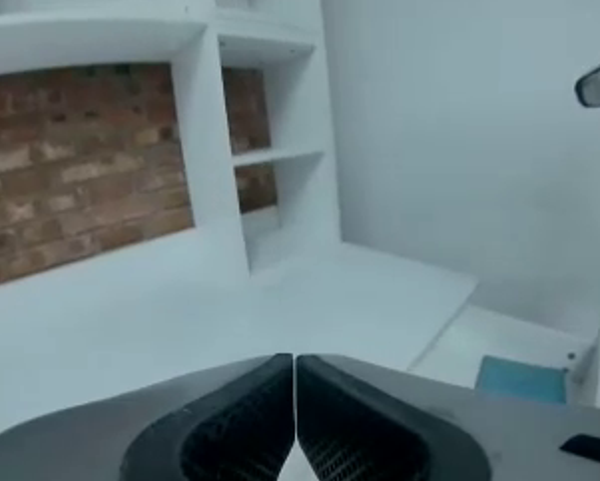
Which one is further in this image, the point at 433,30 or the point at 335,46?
the point at 335,46

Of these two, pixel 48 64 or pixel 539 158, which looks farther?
pixel 539 158

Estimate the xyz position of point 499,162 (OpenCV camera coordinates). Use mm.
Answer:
(542, -199, 721)

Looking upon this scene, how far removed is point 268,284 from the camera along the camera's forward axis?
614 mm

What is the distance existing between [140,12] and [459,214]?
0.934 metres

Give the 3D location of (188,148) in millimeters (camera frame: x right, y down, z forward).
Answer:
(-259, -210, 649)

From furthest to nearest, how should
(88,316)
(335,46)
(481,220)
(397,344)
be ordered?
(335,46), (481,220), (88,316), (397,344)

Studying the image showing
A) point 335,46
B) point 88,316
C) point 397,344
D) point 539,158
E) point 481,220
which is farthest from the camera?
point 335,46

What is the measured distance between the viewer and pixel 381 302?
52.1 cm

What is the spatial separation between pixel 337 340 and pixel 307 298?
126 millimetres

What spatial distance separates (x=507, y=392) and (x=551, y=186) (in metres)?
0.531

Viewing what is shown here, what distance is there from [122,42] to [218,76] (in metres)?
0.206

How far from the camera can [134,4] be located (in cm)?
51.9

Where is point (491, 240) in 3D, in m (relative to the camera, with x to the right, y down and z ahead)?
(0.559, 0.009, 0.810)

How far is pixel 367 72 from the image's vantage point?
0.914 m

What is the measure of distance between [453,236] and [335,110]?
613mm

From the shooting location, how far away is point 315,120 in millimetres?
700

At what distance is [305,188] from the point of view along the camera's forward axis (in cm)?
79.9

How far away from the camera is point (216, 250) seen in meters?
0.672

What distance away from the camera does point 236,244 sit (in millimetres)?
597

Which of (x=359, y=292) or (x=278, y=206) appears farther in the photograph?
(x=278, y=206)

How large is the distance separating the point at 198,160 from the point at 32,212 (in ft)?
1.363

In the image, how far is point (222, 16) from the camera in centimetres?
44.9
